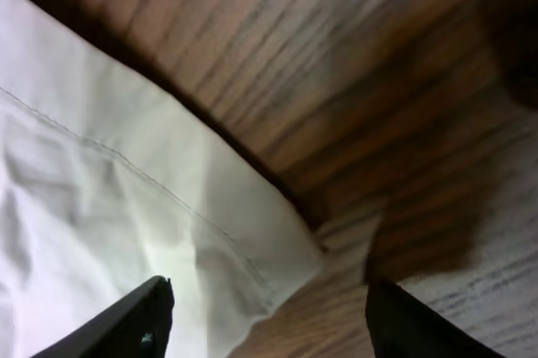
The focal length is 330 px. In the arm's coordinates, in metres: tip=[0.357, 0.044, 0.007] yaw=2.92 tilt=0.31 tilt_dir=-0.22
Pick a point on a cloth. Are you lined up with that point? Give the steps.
Cloth: at (106, 197)
Spot straight below the gripper: (284, 257)
Gap right in the image ≈ -0.069 m
Gap up in the image ≈ 0.013 m
Image right, in the arm's axes = (cos(yaw), sin(yaw)) = (cos(2.92), sin(2.92)) = (-0.976, 0.220)
Image up, in the arm's axes = (-sin(yaw), cos(yaw)) = (-0.220, -0.976)
Move = gap right × image right + gap up × image up = -0.069 × (-0.976, 0.220) + 0.013 × (-0.220, -0.976) = (0.064, -0.028) m
Target = tip + move = (0.357, 0.044) + (0.064, -0.028) = (0.421, 0.016) m
Length of the move = √(0.064² + (-0.028)²) = 0.070 m
Lined up (within 0.02 m)? 0.070 ≥ 0.02, so no
